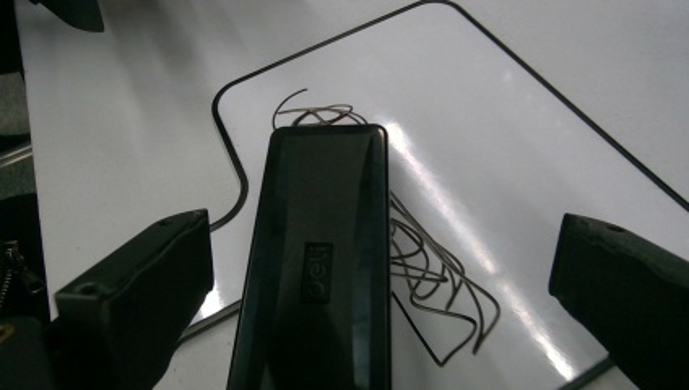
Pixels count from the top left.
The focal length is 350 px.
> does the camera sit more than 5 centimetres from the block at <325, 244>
Yes
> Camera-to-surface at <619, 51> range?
19.3 centimetres
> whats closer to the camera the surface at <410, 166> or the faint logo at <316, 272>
The faint logo at <316, 272>
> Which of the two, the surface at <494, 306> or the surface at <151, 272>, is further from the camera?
The surface at <494, 306>
